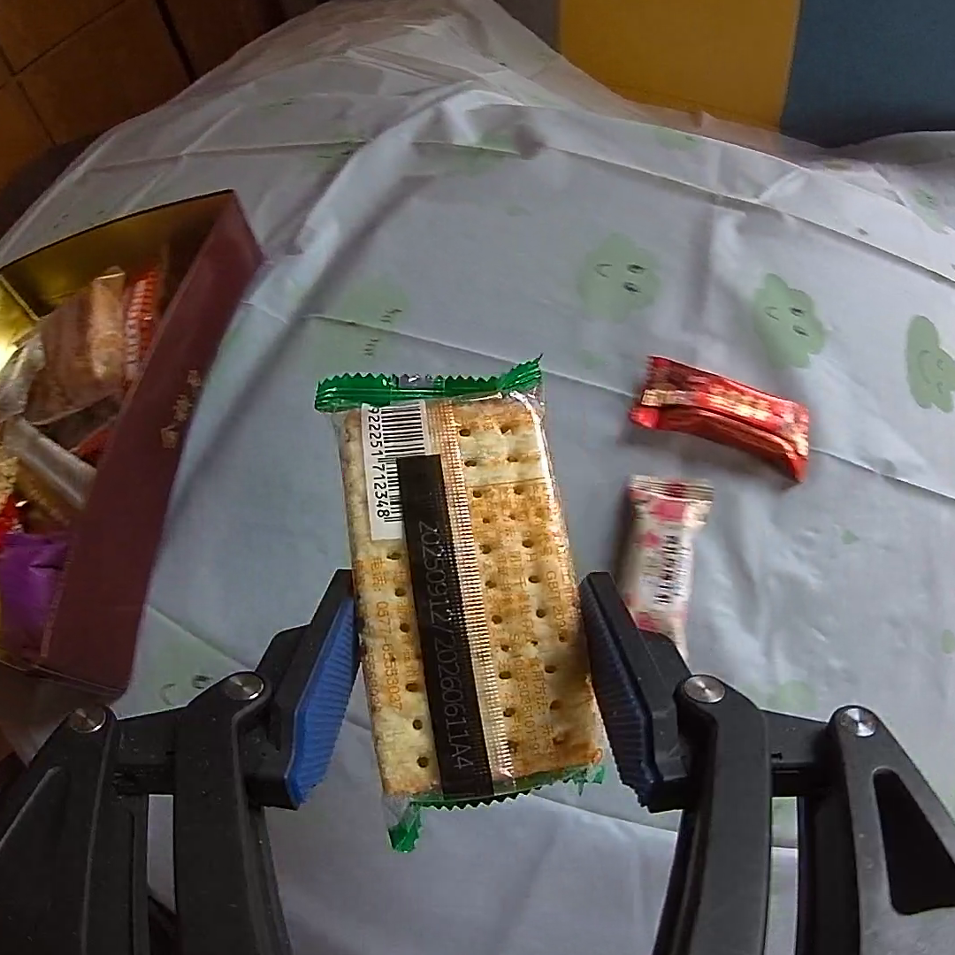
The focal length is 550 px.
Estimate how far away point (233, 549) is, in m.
0.21
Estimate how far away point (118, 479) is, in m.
0.19
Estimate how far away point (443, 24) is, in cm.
54.2
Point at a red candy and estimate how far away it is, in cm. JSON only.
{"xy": [692, 401], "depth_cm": 21.1}
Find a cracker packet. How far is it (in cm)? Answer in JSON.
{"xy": [481, 700], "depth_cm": 9.7}
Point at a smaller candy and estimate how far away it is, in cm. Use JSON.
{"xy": [672, 508], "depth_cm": 19.2}
